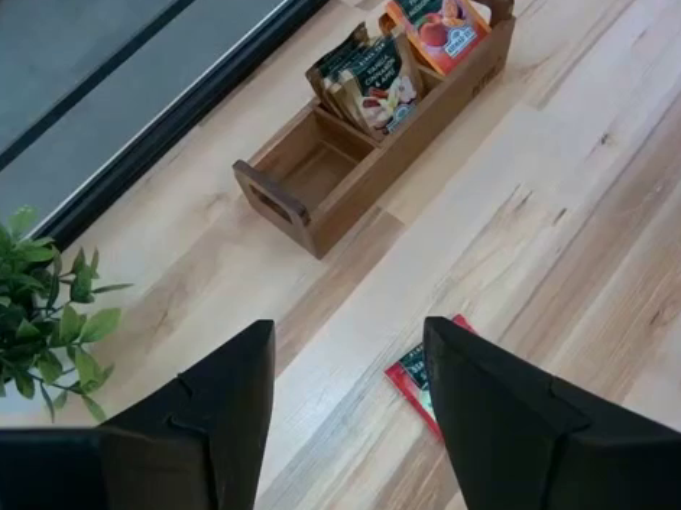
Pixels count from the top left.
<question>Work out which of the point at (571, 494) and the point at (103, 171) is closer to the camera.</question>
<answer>point at (571, 494)</answer>
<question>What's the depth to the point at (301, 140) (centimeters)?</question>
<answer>37.3</answer>
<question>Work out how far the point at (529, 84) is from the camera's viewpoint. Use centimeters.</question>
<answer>40.6</answer>
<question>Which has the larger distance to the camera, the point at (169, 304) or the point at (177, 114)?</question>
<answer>point at (177, 114)</answer>
